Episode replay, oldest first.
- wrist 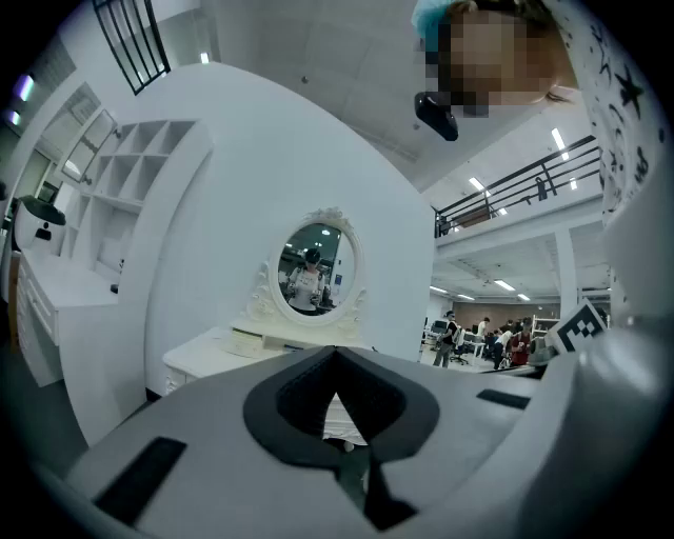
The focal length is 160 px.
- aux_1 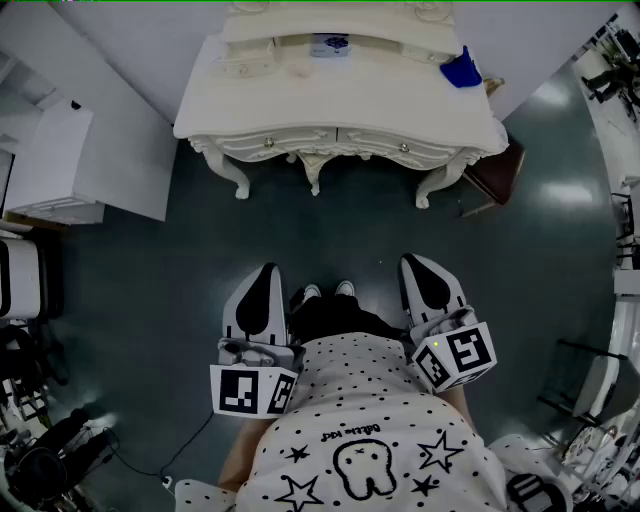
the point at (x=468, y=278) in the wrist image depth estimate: 163.6 in
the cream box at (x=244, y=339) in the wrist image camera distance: 24.2 in
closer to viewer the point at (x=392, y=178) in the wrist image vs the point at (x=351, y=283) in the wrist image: the point at (x=351, y=283) in the wrist image
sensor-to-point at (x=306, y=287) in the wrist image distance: 35.9 in
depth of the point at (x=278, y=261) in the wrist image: 32.7 in
